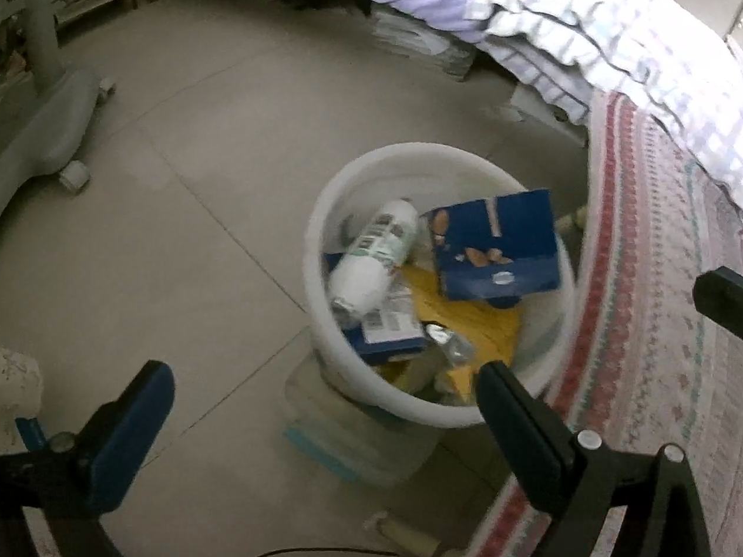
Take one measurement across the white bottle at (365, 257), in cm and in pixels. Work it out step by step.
True span ≈ 3.5 cm
Edge pixels: (347, 247), (393, 273)
Apparent span = sqrt((393 - 347)^2 + (273 - 247)^2) = 53 px
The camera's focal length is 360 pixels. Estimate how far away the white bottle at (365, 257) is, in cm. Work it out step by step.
Distance = focal length * true span / apparent span = 360 * 3.5 / 53 = 23.8 cm
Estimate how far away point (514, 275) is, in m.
0.22
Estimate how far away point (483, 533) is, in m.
0.15
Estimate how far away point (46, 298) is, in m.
0.47
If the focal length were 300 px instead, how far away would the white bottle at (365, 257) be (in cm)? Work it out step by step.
Distance = focal length * true span / apparent span = 300 * 3.5 / 53 = 19.8 cm
